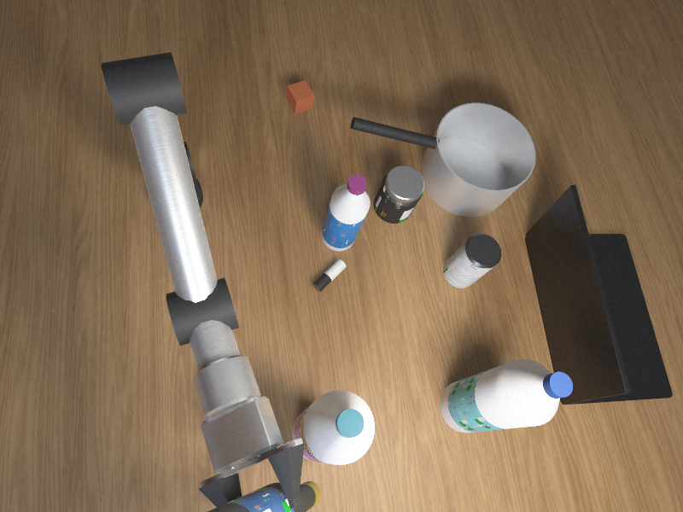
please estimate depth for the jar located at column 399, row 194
35.8 in

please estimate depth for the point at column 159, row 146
20.9 in

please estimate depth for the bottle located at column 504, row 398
26.0 in

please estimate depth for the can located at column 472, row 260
34.0 in

